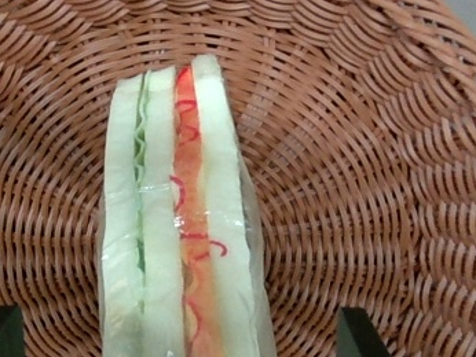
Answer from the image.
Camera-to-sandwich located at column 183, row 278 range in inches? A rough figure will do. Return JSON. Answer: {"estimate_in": 7}
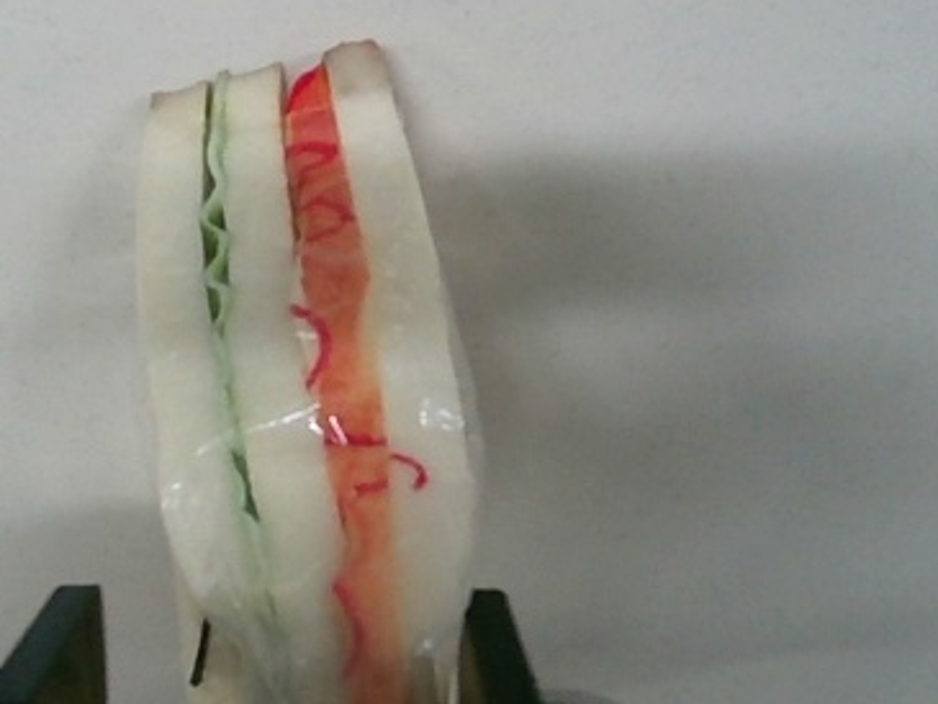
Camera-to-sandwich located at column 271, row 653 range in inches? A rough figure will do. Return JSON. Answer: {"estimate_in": 5}
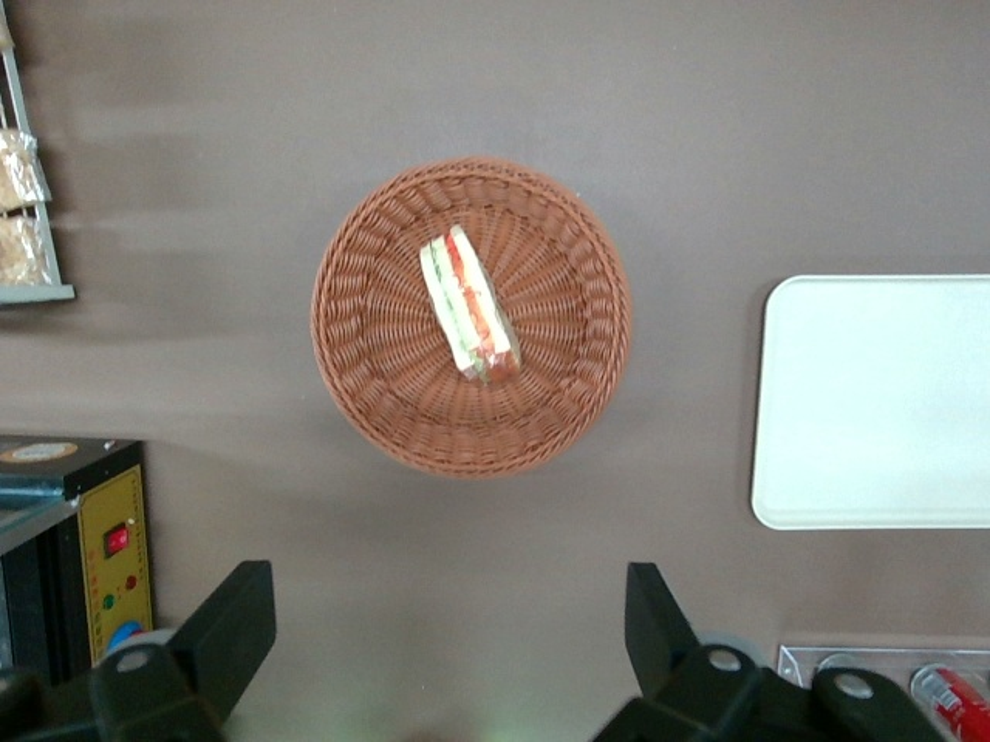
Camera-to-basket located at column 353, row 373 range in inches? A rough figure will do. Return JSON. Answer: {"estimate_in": 23}
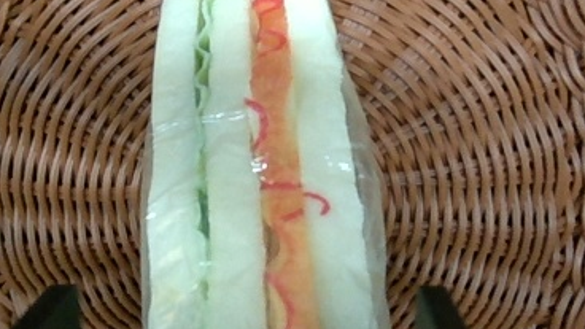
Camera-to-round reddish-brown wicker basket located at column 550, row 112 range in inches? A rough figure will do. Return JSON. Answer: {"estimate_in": 8}
